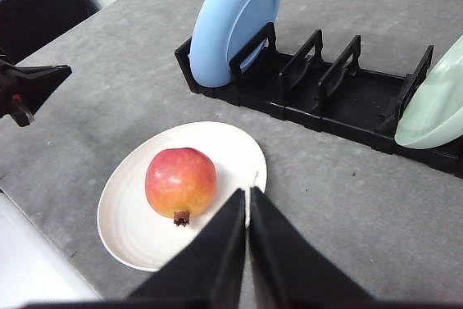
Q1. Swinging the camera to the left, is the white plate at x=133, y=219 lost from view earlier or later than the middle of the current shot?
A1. later

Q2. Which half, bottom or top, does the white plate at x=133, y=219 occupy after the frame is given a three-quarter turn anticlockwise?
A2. top

